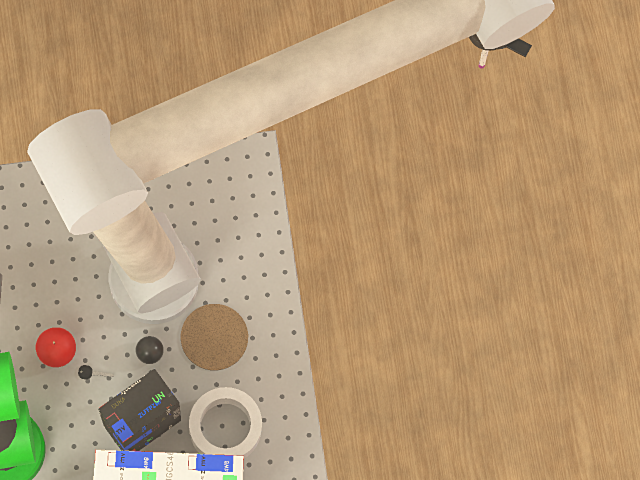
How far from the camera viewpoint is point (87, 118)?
2348 millimetres

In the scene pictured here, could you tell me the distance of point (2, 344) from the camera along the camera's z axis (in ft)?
9.889

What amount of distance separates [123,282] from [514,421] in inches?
44.65

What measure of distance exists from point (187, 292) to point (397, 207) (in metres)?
0.999

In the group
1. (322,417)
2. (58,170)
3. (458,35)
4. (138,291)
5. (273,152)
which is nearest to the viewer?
(58,170)

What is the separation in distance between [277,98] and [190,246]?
70.4 cm

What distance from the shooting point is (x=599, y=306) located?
386.3 cm

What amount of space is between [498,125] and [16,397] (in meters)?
1.551

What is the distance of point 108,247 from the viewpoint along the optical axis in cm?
265.0

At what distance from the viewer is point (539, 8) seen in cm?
248.9

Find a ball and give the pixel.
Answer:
(149, 350)

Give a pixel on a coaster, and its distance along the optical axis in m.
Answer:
(214, 337), 3.030 m

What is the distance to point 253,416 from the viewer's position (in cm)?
295.7

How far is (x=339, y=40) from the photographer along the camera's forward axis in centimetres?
243.5

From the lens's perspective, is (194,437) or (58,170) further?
(194,437)

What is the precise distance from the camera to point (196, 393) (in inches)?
118.51

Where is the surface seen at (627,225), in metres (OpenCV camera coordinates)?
(0.610, -0.029, 3.909)

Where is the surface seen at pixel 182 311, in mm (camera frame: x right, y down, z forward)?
(-211, 110, 3022)

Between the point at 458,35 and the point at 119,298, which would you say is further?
the point at 119,298
